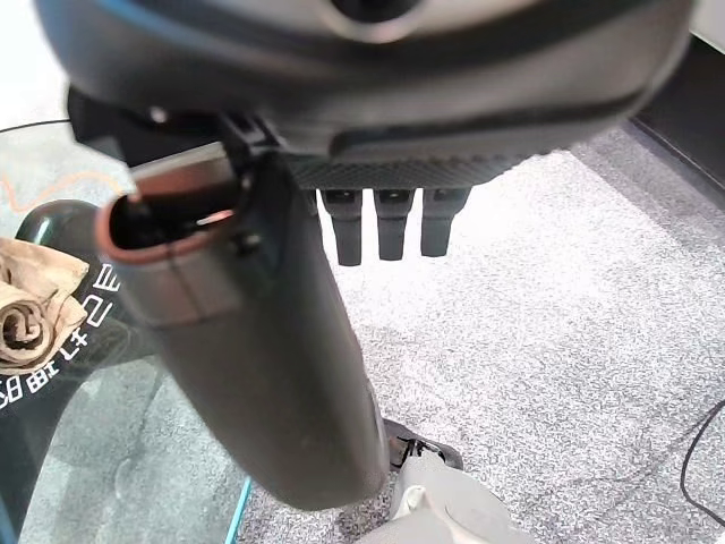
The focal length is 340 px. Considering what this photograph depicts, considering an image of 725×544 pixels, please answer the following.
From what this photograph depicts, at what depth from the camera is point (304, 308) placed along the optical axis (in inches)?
2.73

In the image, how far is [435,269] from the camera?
24.90 inches

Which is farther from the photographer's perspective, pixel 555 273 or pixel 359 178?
pixel 555 273

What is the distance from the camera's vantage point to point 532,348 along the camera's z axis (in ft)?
1.90

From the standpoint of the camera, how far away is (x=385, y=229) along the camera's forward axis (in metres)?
0.14

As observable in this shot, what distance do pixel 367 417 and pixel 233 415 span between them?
37mm

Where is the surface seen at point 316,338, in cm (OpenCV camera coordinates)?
(-1.0, 1.2, 7.4)

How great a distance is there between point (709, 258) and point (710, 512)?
15.85 inches

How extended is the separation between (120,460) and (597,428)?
0.78 meters

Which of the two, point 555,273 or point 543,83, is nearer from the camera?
point 543,83

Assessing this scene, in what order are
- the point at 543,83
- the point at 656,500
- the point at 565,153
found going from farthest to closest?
the point at 565,153 > the point at 656,500 > the point at 543,83

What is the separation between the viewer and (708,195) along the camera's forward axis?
0.63 metres

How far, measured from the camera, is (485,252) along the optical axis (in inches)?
24.94

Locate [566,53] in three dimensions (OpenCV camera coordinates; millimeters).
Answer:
(27, -31, 46)

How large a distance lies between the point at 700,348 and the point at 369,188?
729 millimetres

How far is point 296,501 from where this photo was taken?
0.09m

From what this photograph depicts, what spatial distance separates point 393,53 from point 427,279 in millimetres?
594

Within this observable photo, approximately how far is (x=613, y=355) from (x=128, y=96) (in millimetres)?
693

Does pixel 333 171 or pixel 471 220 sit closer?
pixel 333 171

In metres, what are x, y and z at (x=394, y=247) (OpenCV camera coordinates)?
(0.013, -0.015, 0.147)

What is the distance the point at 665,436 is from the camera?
0.52 m

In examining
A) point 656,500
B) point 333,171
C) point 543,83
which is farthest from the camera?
point 656,500

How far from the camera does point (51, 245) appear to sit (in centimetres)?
31.6
